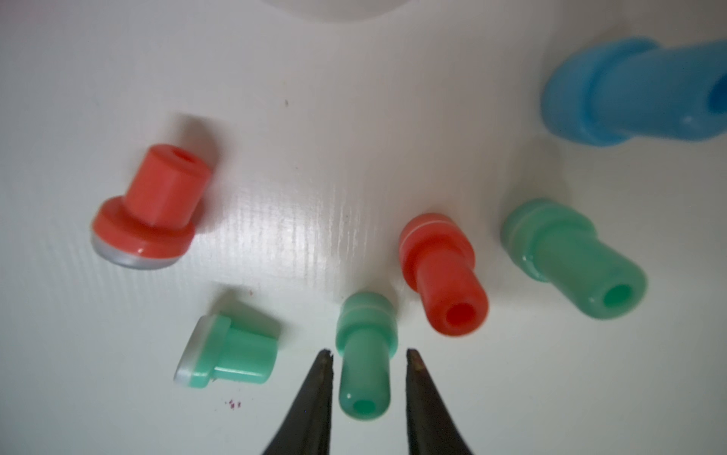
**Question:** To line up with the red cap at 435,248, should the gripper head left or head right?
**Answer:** right

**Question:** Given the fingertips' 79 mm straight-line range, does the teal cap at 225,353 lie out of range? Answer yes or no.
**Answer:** no

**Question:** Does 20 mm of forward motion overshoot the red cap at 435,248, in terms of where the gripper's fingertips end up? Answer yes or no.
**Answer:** yes

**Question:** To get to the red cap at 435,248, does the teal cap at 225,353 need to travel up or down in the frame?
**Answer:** up

